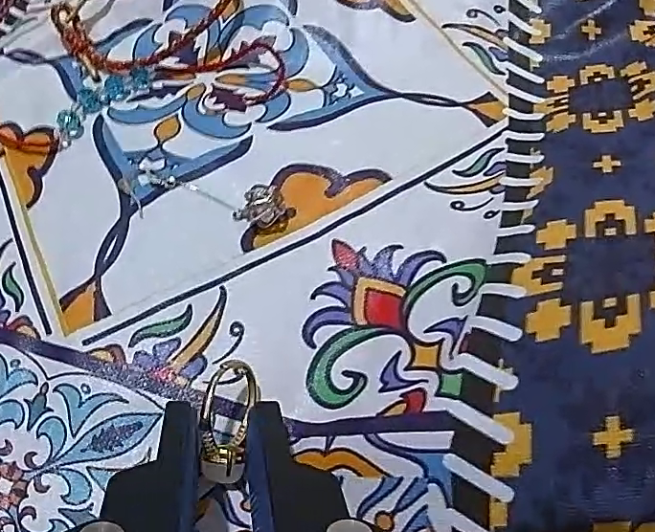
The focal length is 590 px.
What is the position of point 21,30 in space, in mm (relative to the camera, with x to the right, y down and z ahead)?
(-117, -96, 198)

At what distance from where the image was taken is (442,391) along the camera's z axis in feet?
0.359

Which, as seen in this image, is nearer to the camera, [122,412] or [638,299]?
[638,299]

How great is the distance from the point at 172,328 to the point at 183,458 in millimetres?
44

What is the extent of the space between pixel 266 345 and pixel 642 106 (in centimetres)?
11.6

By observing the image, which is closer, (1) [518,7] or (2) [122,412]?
(2) [122,412]

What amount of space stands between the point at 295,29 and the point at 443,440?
0.456ft

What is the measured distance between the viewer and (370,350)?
129 millimetres

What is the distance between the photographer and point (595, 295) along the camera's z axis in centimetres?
10.2

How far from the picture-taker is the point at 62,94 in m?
0.176

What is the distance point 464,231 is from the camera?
143 millimetres

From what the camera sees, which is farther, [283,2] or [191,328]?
[283,2]

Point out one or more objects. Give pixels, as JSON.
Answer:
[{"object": "gold ring", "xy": [227, 388]}]

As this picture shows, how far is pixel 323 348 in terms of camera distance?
0.430 ft

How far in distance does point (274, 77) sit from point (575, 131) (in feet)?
0.298

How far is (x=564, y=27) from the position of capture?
0.174 metres

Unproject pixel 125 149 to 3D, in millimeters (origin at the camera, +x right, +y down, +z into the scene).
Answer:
(-58, -34, 163)

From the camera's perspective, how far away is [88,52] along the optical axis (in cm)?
18.5
